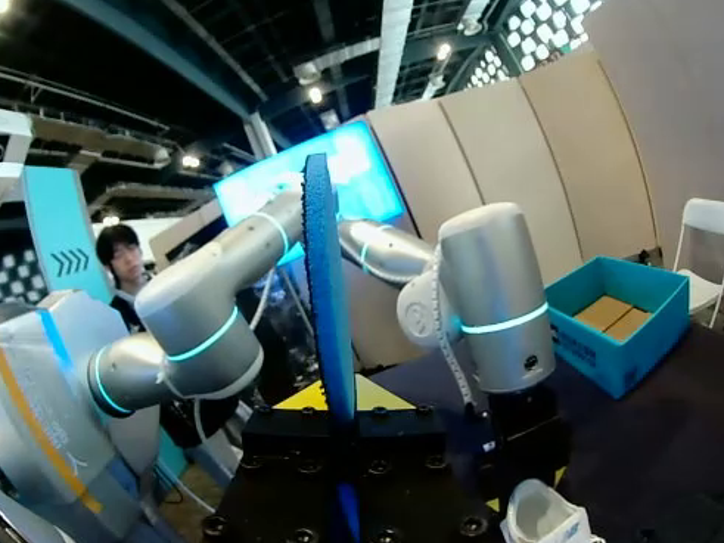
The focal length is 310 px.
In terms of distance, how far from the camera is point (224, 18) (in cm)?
282.4

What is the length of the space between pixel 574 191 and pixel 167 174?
6544mm

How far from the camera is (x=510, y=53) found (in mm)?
4155

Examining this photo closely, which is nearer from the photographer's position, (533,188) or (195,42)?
(533,188)

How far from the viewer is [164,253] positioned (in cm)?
236.7

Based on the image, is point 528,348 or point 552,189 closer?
point 528,348

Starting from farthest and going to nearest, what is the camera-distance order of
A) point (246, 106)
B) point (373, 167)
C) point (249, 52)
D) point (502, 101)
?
point (246, 106)
point (249, 52)
point (502, 101)
point (373, 167)

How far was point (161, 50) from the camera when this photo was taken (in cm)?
246.2

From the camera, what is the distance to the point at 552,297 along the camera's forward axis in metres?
0.763

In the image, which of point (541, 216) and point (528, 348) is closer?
point (528, 348)

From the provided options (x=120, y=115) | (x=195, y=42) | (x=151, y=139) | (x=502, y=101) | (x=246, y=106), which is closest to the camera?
(x=502, y=101)

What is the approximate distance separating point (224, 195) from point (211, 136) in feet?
14.617

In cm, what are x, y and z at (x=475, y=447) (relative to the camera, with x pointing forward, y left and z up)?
(53.8, -23.8, -36.4)

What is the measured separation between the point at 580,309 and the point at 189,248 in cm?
261.4

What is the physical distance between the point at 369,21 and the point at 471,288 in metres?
5.520

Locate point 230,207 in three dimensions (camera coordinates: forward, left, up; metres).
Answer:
(1.783, 0.814, 0.398)

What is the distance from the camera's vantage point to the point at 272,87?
16.504 feet

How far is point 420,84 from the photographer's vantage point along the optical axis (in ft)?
19.930

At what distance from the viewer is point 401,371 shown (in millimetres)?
991

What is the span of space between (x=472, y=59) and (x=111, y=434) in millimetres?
7192

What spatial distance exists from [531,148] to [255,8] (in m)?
3.860

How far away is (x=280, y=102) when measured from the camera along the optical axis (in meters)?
5.147

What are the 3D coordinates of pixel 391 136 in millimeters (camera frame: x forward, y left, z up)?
(1914, -203, 890)
